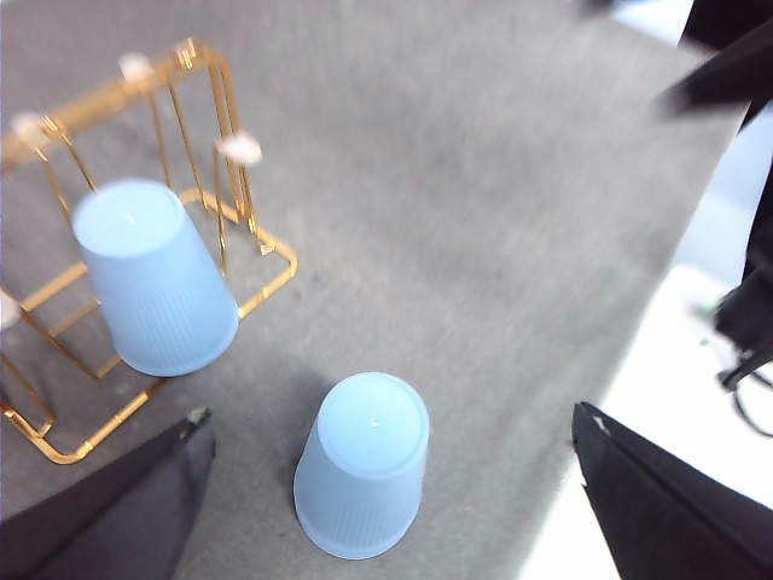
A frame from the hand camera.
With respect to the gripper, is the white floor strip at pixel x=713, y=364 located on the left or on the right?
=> Right
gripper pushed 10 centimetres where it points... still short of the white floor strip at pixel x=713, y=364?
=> Yes
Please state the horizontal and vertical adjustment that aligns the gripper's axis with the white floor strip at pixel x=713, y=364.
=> 27.2 centimetres right, then 15.4 centimetres down
